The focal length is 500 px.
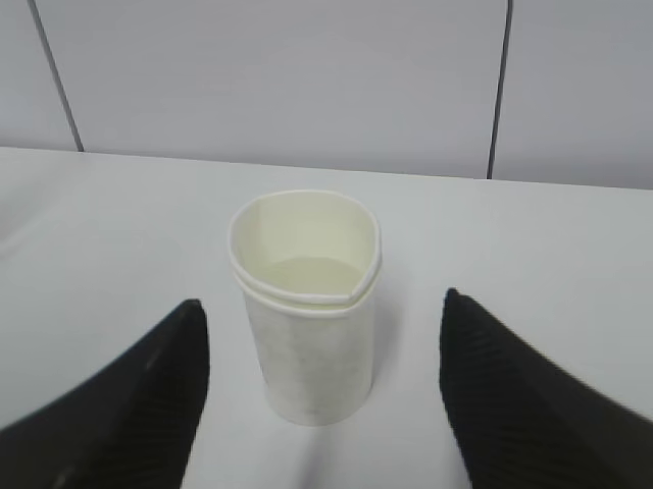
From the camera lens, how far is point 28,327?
1.006 feet

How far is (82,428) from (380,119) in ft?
1.263

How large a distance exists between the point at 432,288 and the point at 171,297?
16.4cm

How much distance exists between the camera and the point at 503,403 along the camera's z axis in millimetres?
85

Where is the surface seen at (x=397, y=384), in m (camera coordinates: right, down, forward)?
(0.034, 0.079, 0.250)

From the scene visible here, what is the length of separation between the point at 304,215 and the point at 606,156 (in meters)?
0.288

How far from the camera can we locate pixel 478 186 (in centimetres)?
40.3

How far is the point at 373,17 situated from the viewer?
0.382 metres

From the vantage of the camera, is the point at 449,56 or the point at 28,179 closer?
the point at 449,56

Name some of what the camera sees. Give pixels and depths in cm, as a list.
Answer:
- cup (306, 336): 19.2 cm

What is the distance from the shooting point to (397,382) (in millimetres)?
251

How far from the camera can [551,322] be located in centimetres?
27.6

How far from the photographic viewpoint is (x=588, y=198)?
0.376 metres

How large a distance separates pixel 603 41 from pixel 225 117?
30.9cm

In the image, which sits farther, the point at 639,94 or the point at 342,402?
the point at 639,94

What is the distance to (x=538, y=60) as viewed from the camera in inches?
14.66

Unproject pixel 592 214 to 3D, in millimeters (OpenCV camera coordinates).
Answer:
(187, -8, 358)

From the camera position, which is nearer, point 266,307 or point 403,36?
point 266,307
